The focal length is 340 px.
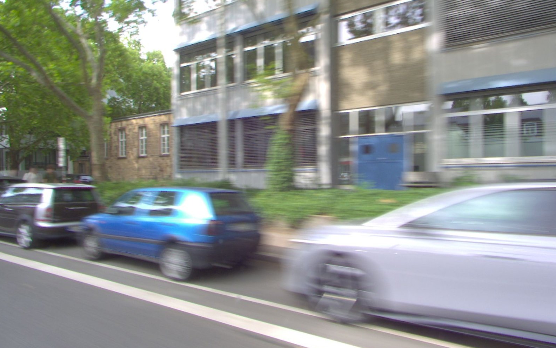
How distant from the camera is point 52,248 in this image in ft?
26.3

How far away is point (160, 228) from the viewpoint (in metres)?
5.50

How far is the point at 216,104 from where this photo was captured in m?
16.9

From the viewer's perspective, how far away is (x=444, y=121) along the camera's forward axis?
37.4 ft

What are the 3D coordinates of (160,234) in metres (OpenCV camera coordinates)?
(-1.86, 0.91, 5.52)

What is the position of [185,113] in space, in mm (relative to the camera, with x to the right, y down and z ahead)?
(-4819, -3022, 18191)

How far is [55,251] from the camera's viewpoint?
7.63 metres

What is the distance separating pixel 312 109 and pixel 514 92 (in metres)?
6.70

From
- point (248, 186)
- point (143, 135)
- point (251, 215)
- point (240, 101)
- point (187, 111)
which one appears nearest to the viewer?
point (251, 215)

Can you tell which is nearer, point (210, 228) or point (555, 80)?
point (210, 228)

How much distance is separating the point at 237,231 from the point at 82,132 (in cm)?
3321

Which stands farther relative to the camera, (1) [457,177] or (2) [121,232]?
(1) [457,177]

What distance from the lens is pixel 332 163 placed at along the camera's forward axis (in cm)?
1393

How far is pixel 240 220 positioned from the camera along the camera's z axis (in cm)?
558

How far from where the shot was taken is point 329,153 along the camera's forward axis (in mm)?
13775

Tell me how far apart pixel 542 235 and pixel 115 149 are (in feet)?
140

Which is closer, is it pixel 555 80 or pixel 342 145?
pixel 555 80

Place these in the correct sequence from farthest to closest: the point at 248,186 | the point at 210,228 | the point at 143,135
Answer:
the point at 143,135 → the point at 248,186 → the point at 210,228

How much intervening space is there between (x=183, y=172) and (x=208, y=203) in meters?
13.5

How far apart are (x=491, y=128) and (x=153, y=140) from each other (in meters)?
30.9

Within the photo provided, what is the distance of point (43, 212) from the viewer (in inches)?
304

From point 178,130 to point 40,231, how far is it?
11181 millimetres

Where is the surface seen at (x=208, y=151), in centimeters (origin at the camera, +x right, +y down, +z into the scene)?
(-349, -108, 1742)
